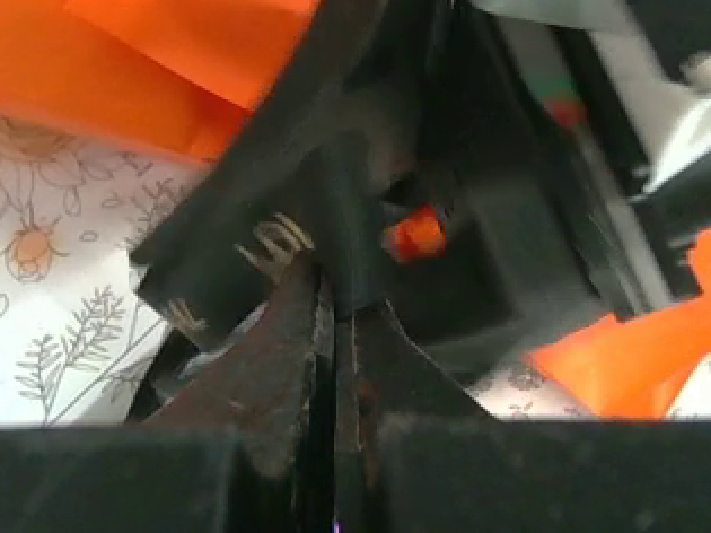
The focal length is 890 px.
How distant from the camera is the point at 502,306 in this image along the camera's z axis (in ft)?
0.465

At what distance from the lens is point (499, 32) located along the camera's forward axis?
0.142m

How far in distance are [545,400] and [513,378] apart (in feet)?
0.060

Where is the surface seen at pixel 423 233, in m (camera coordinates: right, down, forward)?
(0.012, -0.006, 0.158)

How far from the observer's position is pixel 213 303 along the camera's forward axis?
0.193 m

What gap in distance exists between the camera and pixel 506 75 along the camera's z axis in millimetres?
142

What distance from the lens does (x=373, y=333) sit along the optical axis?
109 millimetres

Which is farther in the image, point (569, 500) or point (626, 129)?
point (626, 129)

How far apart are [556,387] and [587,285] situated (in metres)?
0.268

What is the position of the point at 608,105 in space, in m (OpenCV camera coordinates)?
(0.041, -0.026, 0.141)

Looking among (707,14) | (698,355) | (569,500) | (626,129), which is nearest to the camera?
(569,500)

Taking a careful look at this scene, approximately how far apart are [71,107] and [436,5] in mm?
154

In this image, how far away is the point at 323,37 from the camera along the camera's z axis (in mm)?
167

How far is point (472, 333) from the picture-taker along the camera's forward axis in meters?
0.150

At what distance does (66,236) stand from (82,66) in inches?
3.45

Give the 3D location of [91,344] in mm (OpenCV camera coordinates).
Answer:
(-96, 28, 324)

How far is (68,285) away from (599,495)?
31.3 cm

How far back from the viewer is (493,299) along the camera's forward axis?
14.4 cm

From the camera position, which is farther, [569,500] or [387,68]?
[387,68]

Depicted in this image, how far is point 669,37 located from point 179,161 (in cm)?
21.6

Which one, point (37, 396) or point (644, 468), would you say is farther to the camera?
point (37, 396)

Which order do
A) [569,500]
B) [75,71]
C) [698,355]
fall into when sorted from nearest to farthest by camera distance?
[569,500]
[75,71]
[698,355]

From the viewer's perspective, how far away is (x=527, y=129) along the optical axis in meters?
0.140
